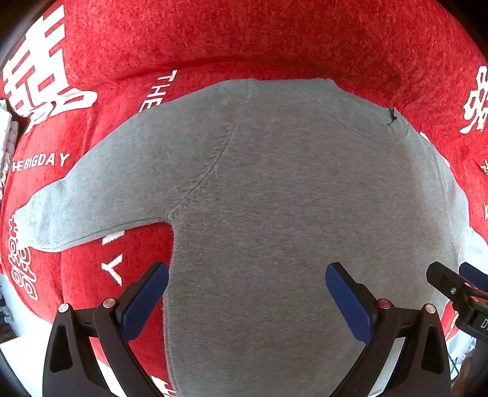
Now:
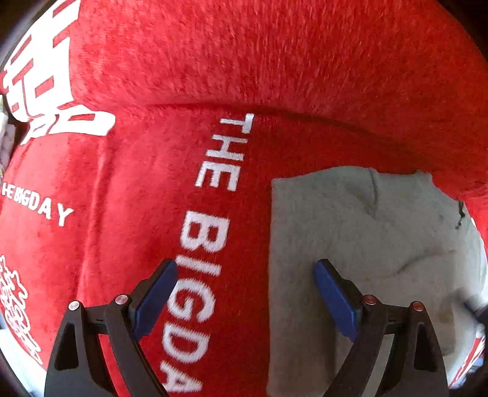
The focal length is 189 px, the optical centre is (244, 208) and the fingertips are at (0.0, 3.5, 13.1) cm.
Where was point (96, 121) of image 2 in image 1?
[84, 99]
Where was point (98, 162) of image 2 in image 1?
[87, 122]
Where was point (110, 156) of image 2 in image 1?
[95, 116]
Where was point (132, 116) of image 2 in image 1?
[108, 90]
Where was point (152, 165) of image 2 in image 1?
[118, 113]
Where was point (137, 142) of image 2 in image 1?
[111, 104]
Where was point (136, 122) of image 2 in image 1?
[110, 93]
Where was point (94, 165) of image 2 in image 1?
[84, 124]
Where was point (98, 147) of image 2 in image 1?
[86, 114]
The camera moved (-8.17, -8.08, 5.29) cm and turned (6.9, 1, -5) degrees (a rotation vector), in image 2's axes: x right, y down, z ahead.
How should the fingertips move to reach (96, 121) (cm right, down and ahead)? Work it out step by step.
Match in image 1: (84, 99)
Lens distortion: too large to triangulate
Depth by eye ≈ 16.3 cm
Right of the camera ≈ -18.7 cm
Down from the camera ≈ -10.9 cm
Offset = (right, down, depth) - fingertips = (-18.7, -10.9, 16.3) - (0.0, 3.5, 13.1) = (-18.7, -14.4, 3.2) cm
Between the fingers? no
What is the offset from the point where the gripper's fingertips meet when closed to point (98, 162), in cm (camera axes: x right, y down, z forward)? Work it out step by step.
Match in image 1: (87, 122)
Lens distortion: too large to triangulate
Depth by eye ≈ 15.0 cm
Right of the camera ≈ -15.4 cm
Down from the camera ≈ -4.7 cm
Offset = (right, down, depth) - fingertips = (-15.4, -4.7, 15.0) - (0.0, 3.5, 13.1) = (-15.4, -8.2, 1.9) cm
Between the fingers? no
